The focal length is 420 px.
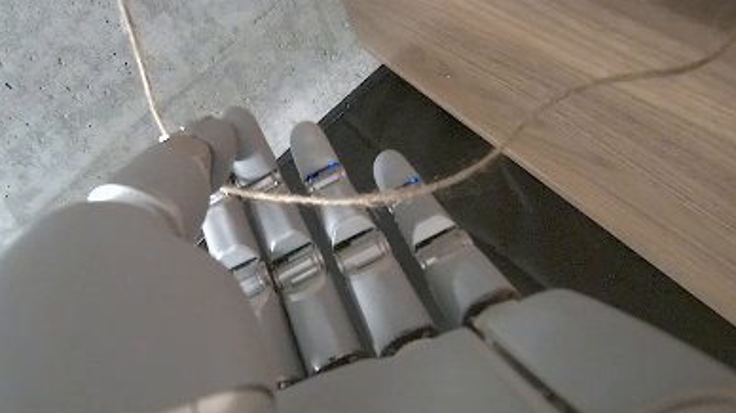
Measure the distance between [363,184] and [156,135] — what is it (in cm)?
43.1

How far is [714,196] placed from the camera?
0.340 meters

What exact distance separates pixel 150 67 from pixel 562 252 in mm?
700

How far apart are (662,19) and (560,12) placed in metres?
0.082

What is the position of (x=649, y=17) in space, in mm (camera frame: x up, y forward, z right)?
(102, 309, 165)

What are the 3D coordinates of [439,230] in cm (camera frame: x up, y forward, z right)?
(-0.7, 12.8, 1.9)

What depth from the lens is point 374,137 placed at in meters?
0.764

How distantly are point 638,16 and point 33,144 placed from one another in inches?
33.98

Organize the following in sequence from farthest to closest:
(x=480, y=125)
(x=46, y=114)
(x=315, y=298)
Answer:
(x=46, y=114)
(x=480, y=125)
(x=315, y=298)

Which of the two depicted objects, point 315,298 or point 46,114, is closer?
point 315,298

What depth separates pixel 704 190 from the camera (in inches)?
13.54

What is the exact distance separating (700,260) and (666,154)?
0.091 meters

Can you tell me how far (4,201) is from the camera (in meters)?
0.711

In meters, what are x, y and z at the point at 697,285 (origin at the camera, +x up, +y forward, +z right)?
(-0.064, 0.403, 0.265)

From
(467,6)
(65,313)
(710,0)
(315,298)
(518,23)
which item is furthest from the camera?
(467,6)

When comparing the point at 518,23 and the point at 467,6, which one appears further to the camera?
the point at 467,6

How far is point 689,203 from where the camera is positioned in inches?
14.26

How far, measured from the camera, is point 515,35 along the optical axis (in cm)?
43.8

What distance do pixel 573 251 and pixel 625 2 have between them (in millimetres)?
232

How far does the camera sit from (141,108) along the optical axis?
75.9cm

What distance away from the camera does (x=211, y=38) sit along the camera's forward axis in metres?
0.768

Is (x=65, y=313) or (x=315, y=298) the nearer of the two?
(x=65, y=313)

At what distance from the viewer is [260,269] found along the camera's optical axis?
0.118 metres
